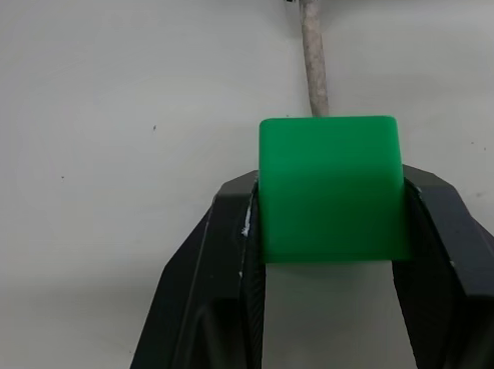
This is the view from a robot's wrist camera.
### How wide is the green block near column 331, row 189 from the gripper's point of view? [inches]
1.1 inches

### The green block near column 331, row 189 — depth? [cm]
7.5 centimetres

